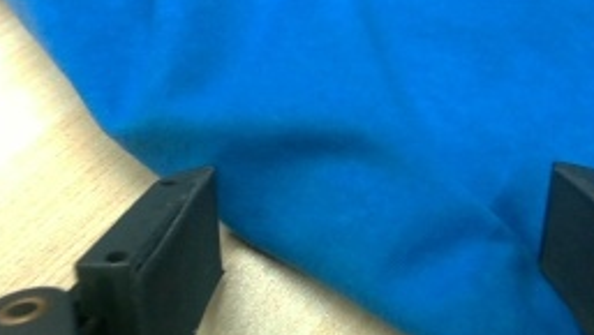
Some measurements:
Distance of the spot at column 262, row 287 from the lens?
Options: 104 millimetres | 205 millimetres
104 millimetres
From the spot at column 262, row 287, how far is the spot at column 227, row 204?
20 millimetres
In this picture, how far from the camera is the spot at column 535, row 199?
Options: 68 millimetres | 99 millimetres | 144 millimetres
99 millimetres
